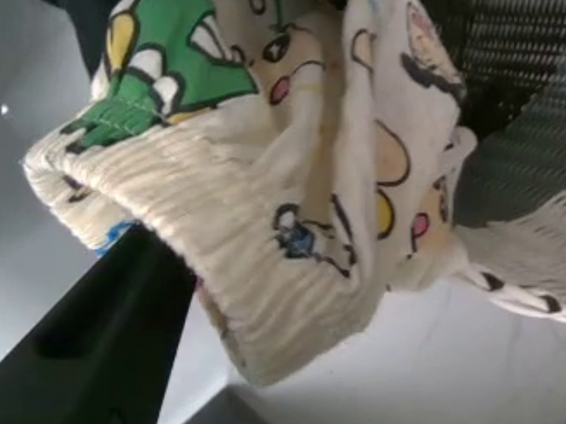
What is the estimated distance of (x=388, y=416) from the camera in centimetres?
80.0

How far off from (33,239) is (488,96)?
49.2cm

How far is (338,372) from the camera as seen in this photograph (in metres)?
0.75

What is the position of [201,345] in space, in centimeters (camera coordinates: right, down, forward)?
(-9.1, 15.5, 68.1)

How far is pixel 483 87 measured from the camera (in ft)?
1.95

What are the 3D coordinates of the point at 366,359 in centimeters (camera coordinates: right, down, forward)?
(11.5, 20.1, 76.1)

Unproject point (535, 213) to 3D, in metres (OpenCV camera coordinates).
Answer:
(0.184, 0.001, 0.385)

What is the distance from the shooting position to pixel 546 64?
552mm

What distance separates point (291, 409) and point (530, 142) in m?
0.46

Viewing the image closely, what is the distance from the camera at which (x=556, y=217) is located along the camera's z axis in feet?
1.22

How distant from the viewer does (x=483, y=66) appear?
0.60m

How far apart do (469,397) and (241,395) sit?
365mm

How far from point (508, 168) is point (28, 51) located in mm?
448

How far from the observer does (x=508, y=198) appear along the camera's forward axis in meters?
0.43

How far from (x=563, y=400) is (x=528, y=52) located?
64.8 cm

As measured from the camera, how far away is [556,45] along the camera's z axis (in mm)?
550

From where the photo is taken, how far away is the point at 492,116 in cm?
56.7
